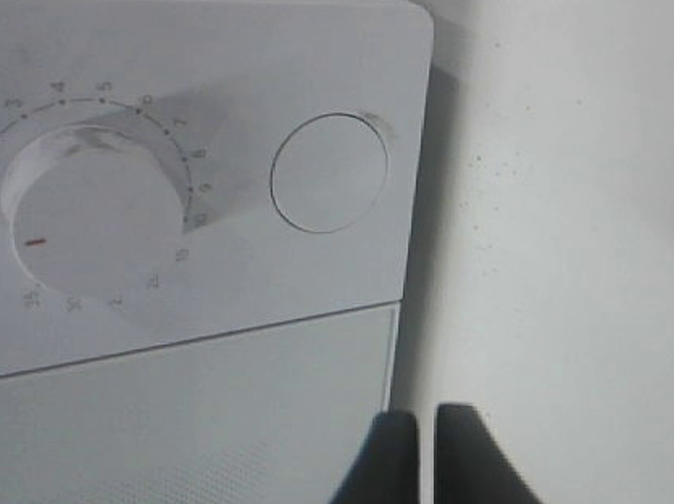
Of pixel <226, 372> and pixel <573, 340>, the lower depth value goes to pixel <573, 340>.
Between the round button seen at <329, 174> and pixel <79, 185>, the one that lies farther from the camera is the round button seen at <329, 174>.
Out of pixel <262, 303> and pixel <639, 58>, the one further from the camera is pixel <262, 303>.
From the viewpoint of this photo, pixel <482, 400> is 0.230 m away.
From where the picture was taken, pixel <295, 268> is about 0.228 m away.
